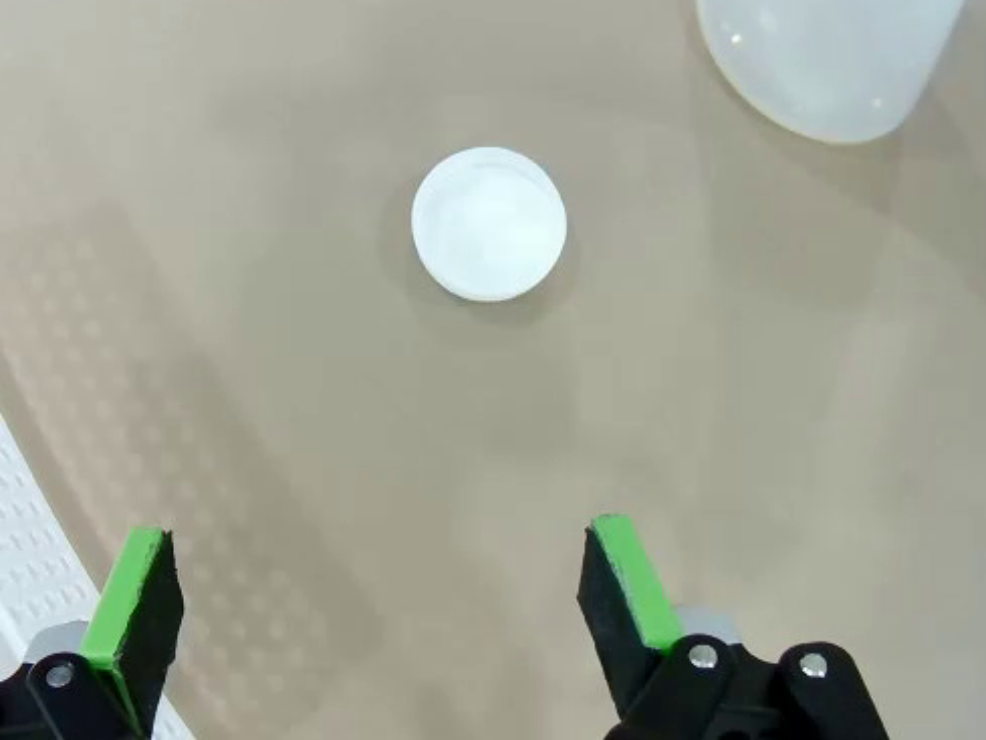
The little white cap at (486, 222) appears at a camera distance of 24.8 centimetres.
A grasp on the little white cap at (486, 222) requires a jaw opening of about 5.4 centimetres.
